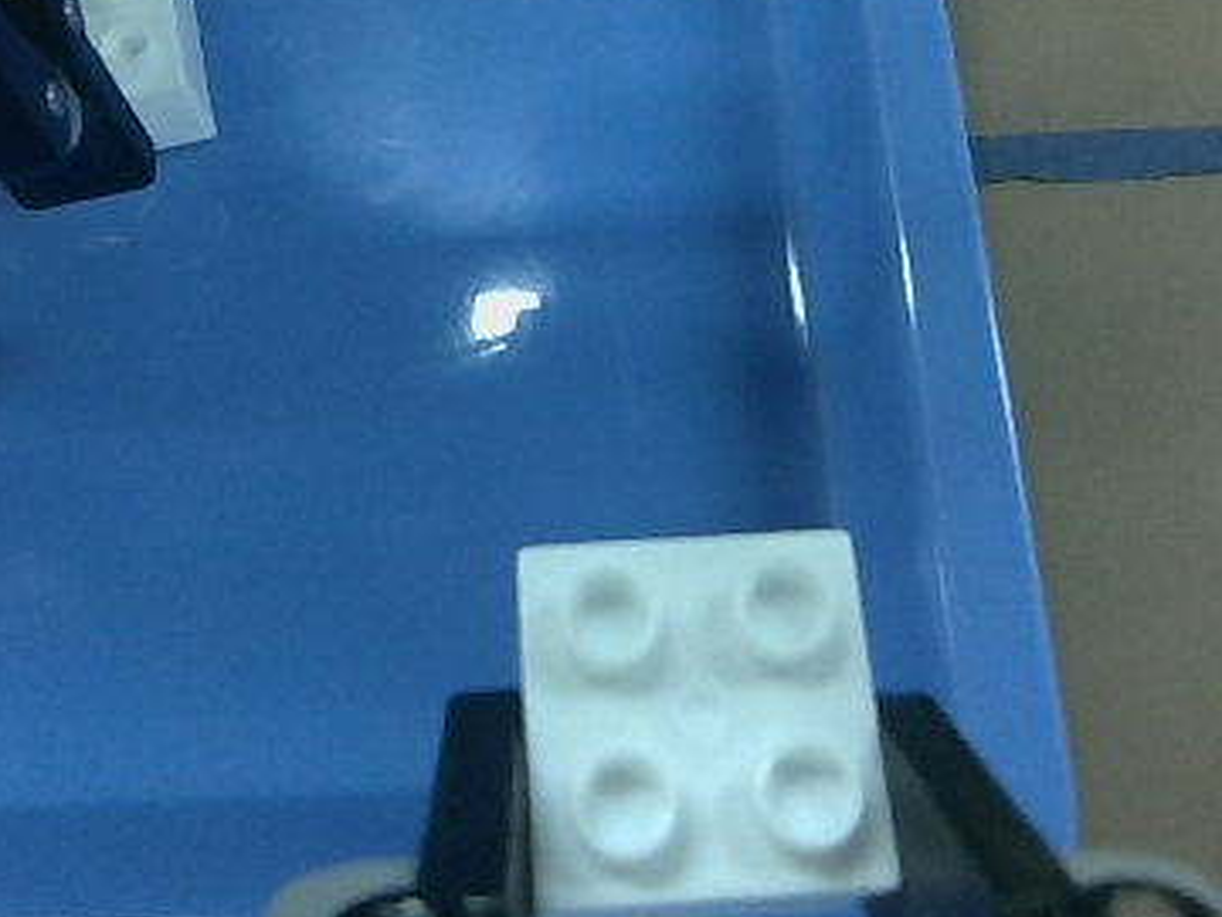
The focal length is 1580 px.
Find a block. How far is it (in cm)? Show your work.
Location: (700, 721)
Edges: (692, 542), (718, 905)
Size in pixels = sqrt((718 - 692)**2 + (905 - 542)**2) = 364 px
Physical size ~ 3.2 cm
Depth = focal length * physical size / size in pixels = 1580 * 3.2 / 364 = 13.9 cm
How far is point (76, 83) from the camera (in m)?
0.23
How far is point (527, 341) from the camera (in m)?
0.27
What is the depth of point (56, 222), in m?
0.28
